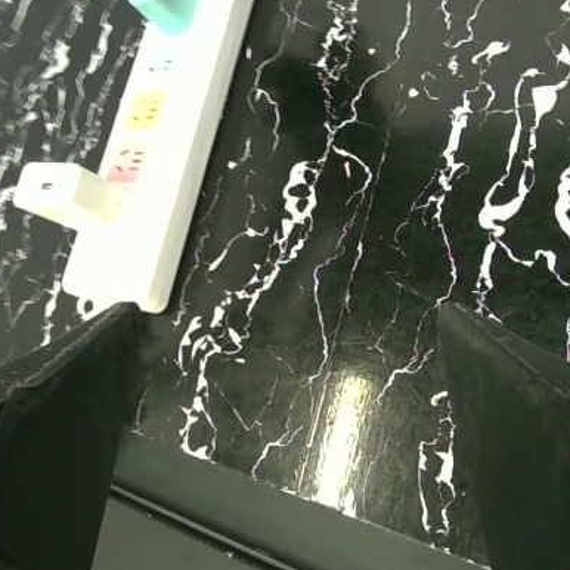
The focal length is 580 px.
How close are the fingertips to the white power strip, distance-wise?
0.28 m

